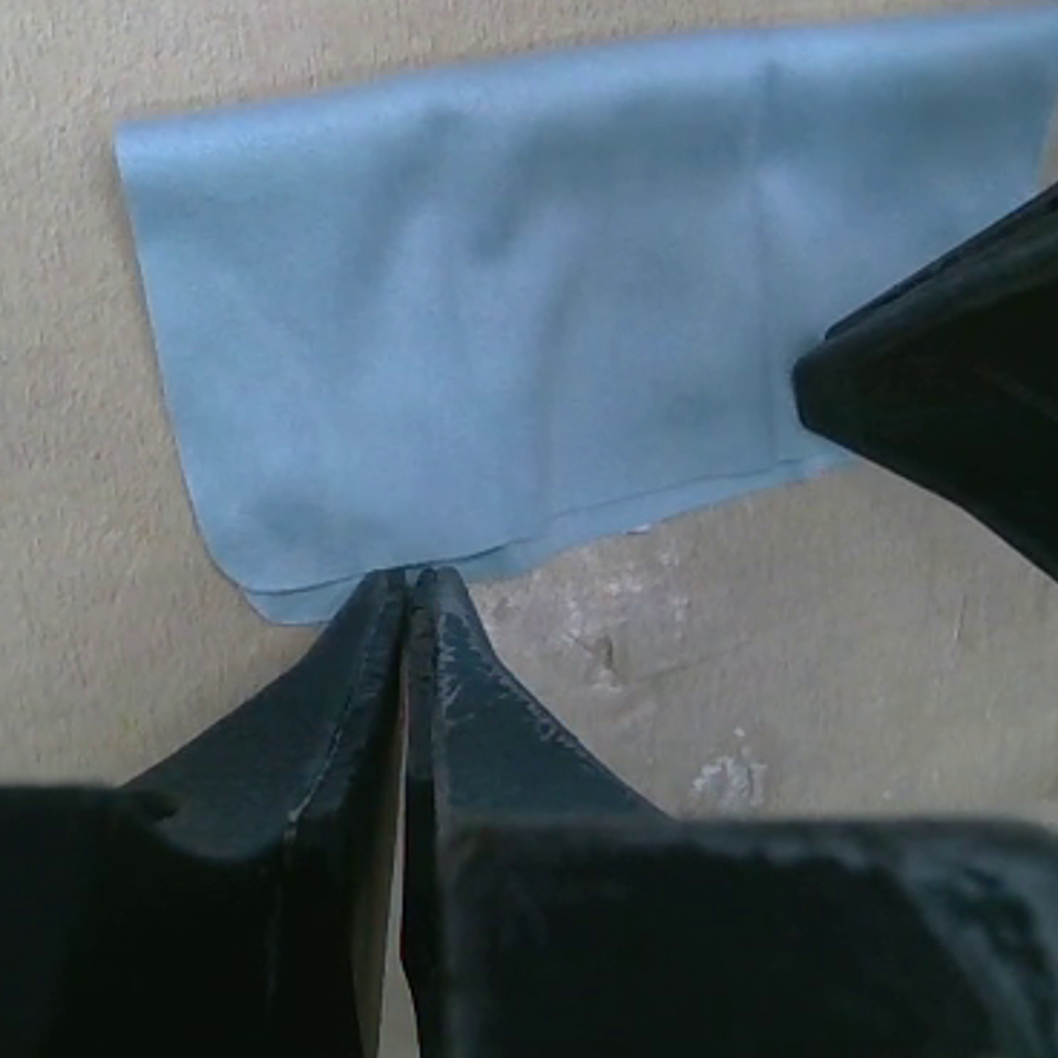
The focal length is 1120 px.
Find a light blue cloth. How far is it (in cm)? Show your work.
Location: (487, 311)
Endpoints: (586, 48), (669, 515)
Span in pixels = sqrt((669 - 586)^2 + (515 - 48)^2) = 474 px
Actual span: about 6.7 cm
Depth = focal length * actual span / span in pixels = 1120 * 6.7 / 474 = 15.8 cm
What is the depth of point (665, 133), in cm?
15.6
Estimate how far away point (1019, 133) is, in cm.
17.6
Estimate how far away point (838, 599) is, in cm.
17.6
